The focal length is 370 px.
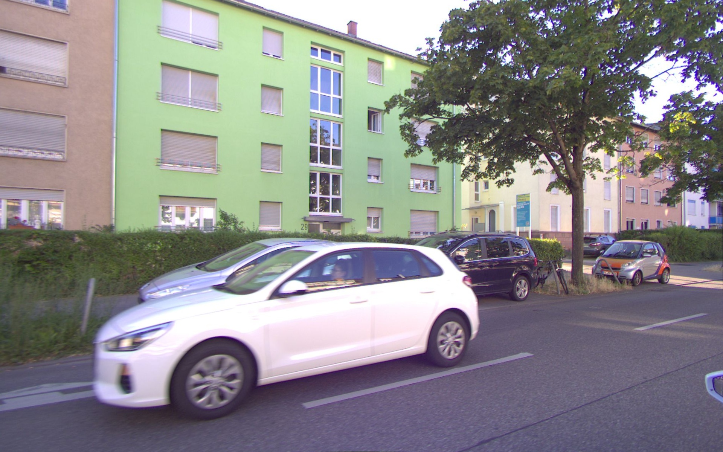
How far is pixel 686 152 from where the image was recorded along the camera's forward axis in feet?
63.4

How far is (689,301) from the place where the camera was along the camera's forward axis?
9.11 m

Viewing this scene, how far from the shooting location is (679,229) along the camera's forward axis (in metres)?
24.8

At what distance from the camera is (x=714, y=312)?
759 centimetres

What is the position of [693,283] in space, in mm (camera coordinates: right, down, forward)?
(11958, 1908, 13447)

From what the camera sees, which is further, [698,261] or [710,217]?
[710,217]

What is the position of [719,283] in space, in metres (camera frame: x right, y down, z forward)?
(12.78, 1.88, 13.33)

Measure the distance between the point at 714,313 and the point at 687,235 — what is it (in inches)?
921

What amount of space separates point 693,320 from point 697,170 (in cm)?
1769

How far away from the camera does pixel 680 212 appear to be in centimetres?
4254

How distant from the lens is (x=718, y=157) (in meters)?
20.3

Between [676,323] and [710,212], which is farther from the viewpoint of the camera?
[710,212]

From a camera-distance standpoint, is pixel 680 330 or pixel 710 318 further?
pixel 710 318

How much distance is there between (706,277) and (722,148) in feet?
26.2

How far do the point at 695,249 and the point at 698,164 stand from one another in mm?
9097

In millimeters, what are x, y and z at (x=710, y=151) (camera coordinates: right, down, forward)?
(17988, -3853, 19278)

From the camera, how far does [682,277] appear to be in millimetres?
14933

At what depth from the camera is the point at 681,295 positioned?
1028cm

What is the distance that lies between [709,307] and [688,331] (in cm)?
323

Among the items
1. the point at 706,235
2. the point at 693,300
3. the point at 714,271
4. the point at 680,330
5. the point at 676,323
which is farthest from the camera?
the point at 706,235

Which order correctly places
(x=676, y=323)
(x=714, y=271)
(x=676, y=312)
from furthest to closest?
(x=714, y=271)
(x=676, y=312)
(x=676, y=323)

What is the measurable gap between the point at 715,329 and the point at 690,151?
1801 cm

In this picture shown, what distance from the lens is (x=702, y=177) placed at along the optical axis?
65.3 ft
